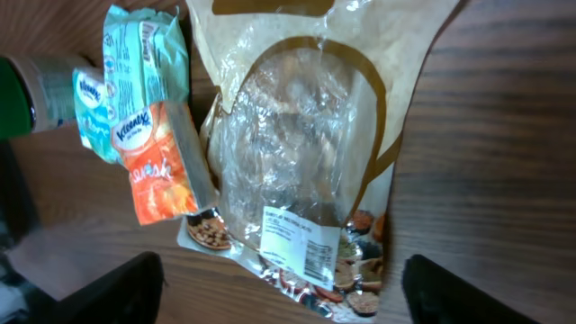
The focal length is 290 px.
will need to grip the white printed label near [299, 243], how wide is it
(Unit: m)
Approximately 0.046 m.

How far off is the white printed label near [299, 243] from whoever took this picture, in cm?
Somewhere near 16.7 cm.

